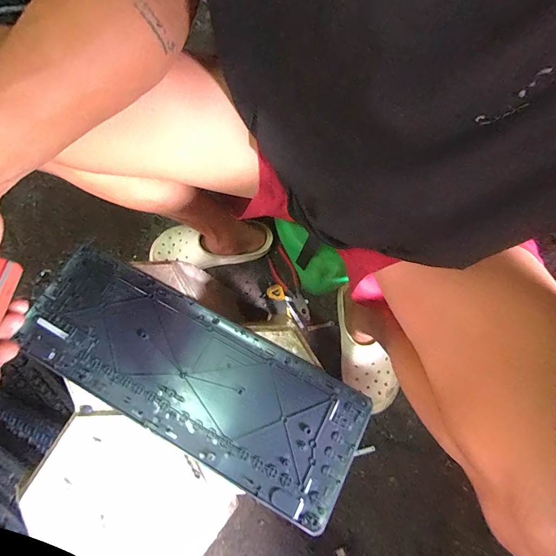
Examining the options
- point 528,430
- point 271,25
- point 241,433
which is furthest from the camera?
point 241,433

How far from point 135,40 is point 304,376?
0.376 m

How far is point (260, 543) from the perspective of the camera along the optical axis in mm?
554

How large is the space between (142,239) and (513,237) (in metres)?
0.692

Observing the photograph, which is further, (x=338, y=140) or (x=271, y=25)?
(x=338, y=140)

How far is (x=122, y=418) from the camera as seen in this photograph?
1.282ft

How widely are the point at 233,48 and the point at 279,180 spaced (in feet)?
0.533

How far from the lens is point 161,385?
39.0cm

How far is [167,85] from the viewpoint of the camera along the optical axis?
317 millimetres

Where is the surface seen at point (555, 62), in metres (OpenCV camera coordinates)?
(0.145, -0.113, 0.165)

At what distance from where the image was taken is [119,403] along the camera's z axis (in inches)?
14.98

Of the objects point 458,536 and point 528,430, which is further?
point 458,536

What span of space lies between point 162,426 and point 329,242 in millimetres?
316

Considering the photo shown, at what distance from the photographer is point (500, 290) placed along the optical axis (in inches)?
11.50

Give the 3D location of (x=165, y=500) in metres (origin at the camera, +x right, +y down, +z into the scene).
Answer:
(-0.134, 0.264, 0.374)

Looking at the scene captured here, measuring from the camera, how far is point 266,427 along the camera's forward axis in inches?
14.93

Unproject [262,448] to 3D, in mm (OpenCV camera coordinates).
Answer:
(-19, 201, 372)

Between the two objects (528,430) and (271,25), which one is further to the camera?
(271,25)

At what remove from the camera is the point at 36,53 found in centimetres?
21.5

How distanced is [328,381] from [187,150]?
32.5 centimetres

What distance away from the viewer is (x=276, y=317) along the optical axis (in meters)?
0.664

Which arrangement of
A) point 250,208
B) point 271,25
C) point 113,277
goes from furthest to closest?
point 250,208, point 113,277, point 271,25

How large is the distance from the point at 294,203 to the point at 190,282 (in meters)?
0.183
